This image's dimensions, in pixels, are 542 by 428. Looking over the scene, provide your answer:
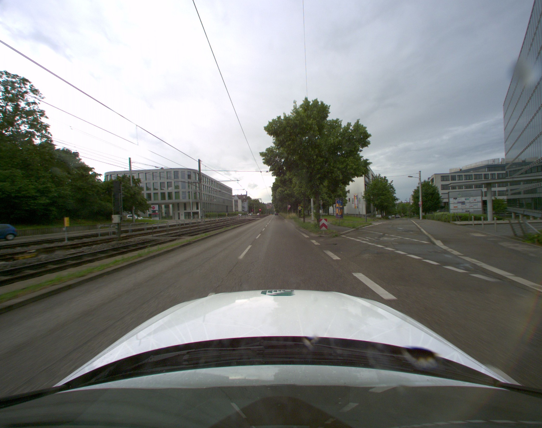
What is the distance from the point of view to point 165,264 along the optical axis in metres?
6.26

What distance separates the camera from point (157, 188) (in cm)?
6992

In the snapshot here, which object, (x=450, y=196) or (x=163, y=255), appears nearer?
(x=163, y=255)

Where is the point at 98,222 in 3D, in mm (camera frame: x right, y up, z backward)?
(-26017, -1338, -29884)

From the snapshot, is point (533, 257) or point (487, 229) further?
point (487, 229)

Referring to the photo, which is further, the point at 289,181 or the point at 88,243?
the point at 289,181

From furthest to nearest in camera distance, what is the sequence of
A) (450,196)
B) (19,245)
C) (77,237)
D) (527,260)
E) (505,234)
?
(450,196) > (77,237) > (19,245) > (505,234) > (527,260)

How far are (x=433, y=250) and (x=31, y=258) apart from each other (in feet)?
52.5

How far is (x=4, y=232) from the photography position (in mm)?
16526

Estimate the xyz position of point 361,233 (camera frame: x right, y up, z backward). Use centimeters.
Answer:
(621, -147, -1448)

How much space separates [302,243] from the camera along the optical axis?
31.9 ft

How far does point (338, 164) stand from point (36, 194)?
103 ft

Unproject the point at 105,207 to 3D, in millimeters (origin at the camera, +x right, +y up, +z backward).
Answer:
(-24952, 753, -29838)

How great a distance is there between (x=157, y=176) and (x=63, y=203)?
1906 inches

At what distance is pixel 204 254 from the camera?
7701mm

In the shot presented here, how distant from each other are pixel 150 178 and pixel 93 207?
45.8 m

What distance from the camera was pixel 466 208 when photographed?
83.1 ft

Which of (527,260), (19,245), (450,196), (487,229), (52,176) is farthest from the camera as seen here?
(52,176)

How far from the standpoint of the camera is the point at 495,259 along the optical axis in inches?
249

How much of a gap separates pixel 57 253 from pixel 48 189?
71.8 feet

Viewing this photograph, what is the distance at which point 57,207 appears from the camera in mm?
24676

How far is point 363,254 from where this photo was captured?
7.22 m

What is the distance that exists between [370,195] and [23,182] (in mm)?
69691
